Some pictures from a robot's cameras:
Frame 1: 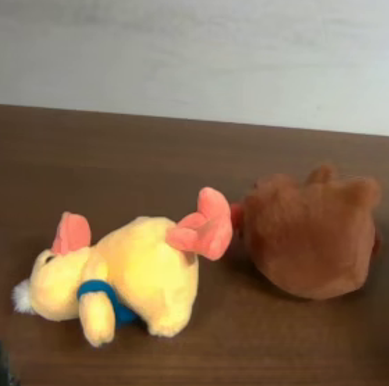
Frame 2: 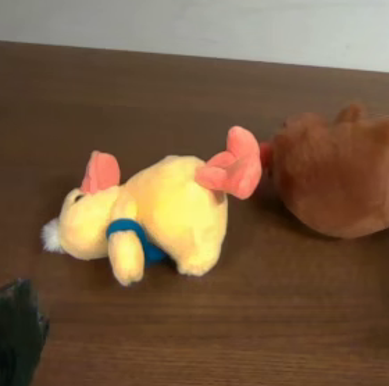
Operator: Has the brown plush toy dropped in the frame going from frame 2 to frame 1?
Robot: Yes
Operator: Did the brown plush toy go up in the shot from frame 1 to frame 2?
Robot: Yes
